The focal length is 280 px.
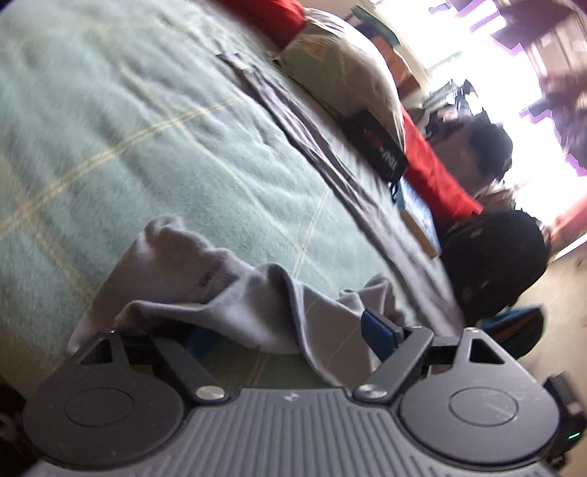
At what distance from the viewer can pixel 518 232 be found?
69.0 centimetres

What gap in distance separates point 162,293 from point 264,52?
0.600 m

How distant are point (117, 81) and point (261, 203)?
0.166 m

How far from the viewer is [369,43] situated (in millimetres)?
775

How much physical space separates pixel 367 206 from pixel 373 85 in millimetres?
398

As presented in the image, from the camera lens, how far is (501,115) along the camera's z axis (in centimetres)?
190.6

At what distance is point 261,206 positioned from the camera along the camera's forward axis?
9.07 inches

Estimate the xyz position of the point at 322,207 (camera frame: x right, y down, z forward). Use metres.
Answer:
(0.034, -0.036, 0.319)

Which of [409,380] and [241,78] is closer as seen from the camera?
[409,380]

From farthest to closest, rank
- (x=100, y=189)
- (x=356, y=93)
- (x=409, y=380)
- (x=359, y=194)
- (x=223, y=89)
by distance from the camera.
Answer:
1. (x=356, y=93)
2. (x=359, y=194)
3. (x=223, y=89)
4. (x=100, y=189)
5. (x=409, y=380)

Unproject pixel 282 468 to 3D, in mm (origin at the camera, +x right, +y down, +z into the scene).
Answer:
(-2, 42, 37)

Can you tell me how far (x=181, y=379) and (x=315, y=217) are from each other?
24.6 centimetres

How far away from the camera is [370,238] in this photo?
1.281 ft

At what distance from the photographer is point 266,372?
0.152m

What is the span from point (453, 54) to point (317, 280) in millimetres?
2707

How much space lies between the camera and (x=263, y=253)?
0.203 metres

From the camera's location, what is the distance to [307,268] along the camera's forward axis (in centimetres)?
23.8

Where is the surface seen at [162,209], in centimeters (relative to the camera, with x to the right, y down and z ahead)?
(-8.0, -1.8, 15.3)

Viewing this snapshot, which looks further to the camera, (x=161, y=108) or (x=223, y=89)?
(x=223, y=89)

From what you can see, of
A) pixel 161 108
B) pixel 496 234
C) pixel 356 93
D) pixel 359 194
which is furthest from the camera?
pixel 496 234

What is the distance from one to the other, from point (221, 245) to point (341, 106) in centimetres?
55.6

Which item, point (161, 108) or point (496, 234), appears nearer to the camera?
point (161, 108)

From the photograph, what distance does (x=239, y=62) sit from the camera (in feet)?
1.150
